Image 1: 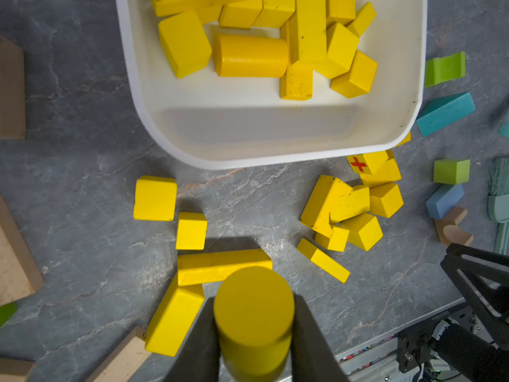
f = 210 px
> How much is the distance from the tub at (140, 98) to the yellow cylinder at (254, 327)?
About 12.6 cm apart.
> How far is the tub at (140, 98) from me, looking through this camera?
12.4 cm.
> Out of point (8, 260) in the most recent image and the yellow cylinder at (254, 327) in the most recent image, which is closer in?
The yellow cylinder at (254, 327) in the most recent image, I think.
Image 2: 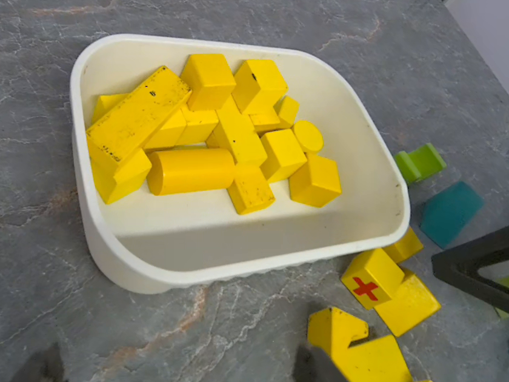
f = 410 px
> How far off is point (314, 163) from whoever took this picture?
That's 35.5 cm.
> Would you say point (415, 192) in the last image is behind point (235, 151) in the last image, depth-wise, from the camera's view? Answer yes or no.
Yes
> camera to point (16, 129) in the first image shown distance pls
That's 14.5 cm.
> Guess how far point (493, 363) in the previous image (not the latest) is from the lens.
Somewhere near 30.2 cm.
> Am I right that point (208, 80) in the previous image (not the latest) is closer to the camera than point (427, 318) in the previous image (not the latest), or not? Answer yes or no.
Yes
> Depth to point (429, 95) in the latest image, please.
That's 58.6 cm.
